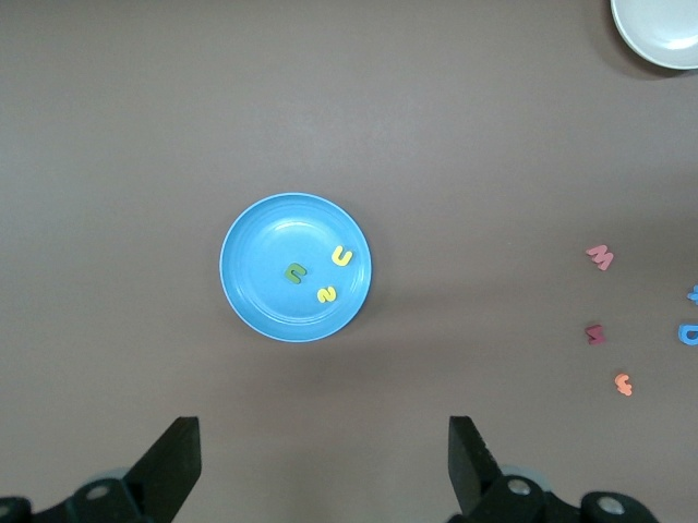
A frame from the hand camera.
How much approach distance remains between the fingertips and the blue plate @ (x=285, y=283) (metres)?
0.410 m
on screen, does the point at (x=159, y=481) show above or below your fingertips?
below
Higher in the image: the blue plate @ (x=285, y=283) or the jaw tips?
the blue plate @ (x=285, y=283)
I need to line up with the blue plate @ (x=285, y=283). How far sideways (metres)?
left 0.081 m
